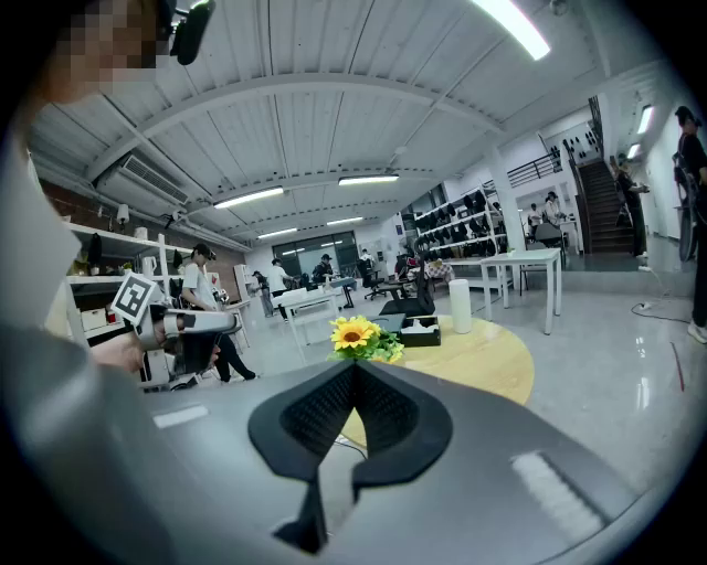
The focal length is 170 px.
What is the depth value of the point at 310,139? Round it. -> Approximately 1.9 metres.
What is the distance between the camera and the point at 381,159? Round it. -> Approximately 2.8 metres.
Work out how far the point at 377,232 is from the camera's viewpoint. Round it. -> Approximately 5.0 metres.
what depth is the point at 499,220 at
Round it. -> Approximately 2.4 metres.
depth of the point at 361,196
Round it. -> Approximately 4.3 metres.
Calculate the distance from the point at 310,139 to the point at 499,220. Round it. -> Approximately 3.4 metres.
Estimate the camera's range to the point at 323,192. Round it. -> Approximately 3.6 metres.
